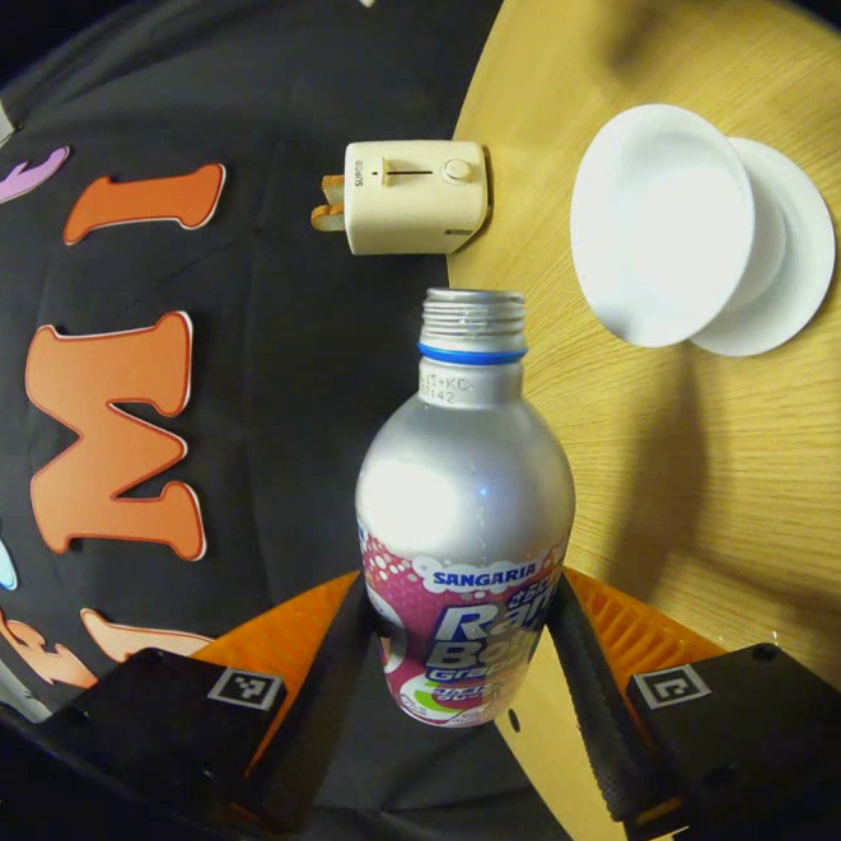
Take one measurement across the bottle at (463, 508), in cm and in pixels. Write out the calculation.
Physical span ≈ 5.4 cm
Endpoints: (356, 508), (573, 508)
Span in pixels = 573 − 356 = 217 px
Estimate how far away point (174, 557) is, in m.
0.403
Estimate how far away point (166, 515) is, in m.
0.404
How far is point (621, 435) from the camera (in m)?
0.203
